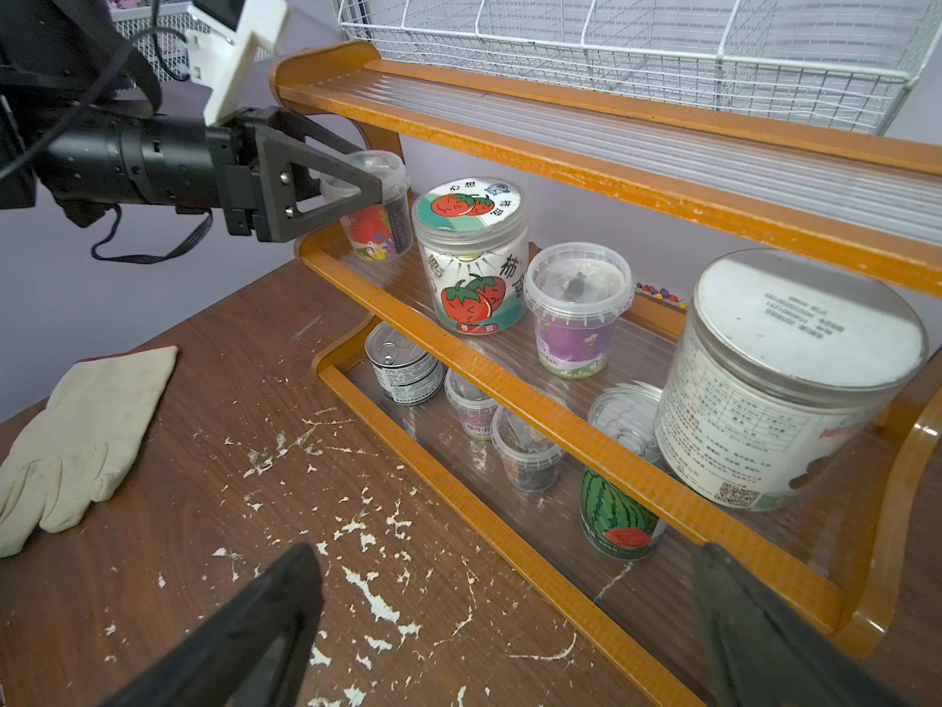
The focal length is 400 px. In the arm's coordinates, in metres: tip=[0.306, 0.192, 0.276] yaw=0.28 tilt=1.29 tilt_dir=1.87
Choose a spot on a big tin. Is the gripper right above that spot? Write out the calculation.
Big tin: at (778, 399)
Going straight down, the gripper lands: below the image
Offset right in the image ~ 0.106 m
Offset up in the image ~ 0.066 m
Image right, in the arm's axes = (cos(yaw), sin(yaw)) = (cos(0.28), sin(0.28)) = (0.961, 0.276)
Image up, in the arm's axes = (-sin(yaw), cos(yaw)) = (-0.276, 0.961)
Move = offset right * image right + offset up * image up = 0.106 * (0.961, 0.276) + 0.066 * (-0.276, 0.961) = (0.084, 0.093) m
New position = tip + move = (0.306, 0.192) + (0.084, 0.093) = (0.390, 0.285) m
Length of the move = sqrt(0.084**2 + 0.093**2) = 0.125 m
Lined up (within 0.02 m)? 0.125 >= 0.02, so no
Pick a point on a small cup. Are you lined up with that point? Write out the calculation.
Small cup: at (471, 407)
Going straight down, the gripper lands: below the image
Offset right in the image ~ -0.041 m
Offset up in the image ~ 0.194 m
Image right, in the arm's axes = (cos(yaw), sin(yaw)) = (cos(0.28), sin(0.28)) = (0.961, 0.276)
Image up, in the arm's axes = (-sin(yaw), cos(yaw)) = (-0.276, 0.961)
Move = offset right * image right + offset up * image up = -0.041 * (0.961, 0.276) + 0.194 * (-0.276, 0.961) = (-0.093, 0.175) m
New position = tip + move = (0.306, 0.192) + (-0.093, 0.175) = (0.213, 0.367) m
Length of the move = sqrt((-0.093)**2 + 0.175**2) = 0.198 m
Lined up (within 0.02 m)? 0.198 >= 0.02, so no
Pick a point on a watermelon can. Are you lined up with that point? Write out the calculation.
Watermelon can: at (619, 518)
Going straight down, the gripper lands: below the image
Offset right in the image ~ 0.071 m
Offset up in the image ~ 0.093 m
Image right, in the arm's axes = (cos(yaw), sin(yaw)) = (cos(0.28), sin(0.28)) = (0.961, 0.276)
Image up, in the arm's axes = (-sin(yaw), cos(yaw)) = (-0.276, 0.961)
Move = offset right * image right + offset up * image up = 0.071 * (0.961, 0.276) + 0.093 * (-0.276, 0.961) = (0.043, 0.109) m
New position = tip + move = (0.306, 0.192) + (0.043, 0.109) = (0.349, 0.301) m
Length of the move = sqrt(0.043**2 + 0.109**2) = 0.117 m
Lined up (within 0.02 m)? 0.117 >= 0.02, so no
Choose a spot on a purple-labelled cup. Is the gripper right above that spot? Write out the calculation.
Purple-labelled cup: at (576, 330)
Going straight down, the gripper lands: below the image
Offset right in the image ~ 0.041 m
Offset up in the image ~ 0.150 m
Image right, in the arm's axes = (cos(yaw), sin(yaw)) = (cos(0.28), sin(0.28)) = (0.961, 0.276)
Image up, in the arm's axes = (-sin(yaw), cos(yaw)) = (-0.276, 0.961)
Move = offset right * image right + offset up * image up = 0.041 * (0.961, 0.276) + 0.150 * (-0.276, 0.961) = (-0.002, 0.155) m
New position = tip + move = (0.306, 0.192) + (-0.002, 0.155) = (0.304, 0.347) m
Length of the move = sqrt((-0.002)**2 + 0.155**2) = 0.155 m
Lined up (within 0.02 m)? 0.155 >= 0.02, so no
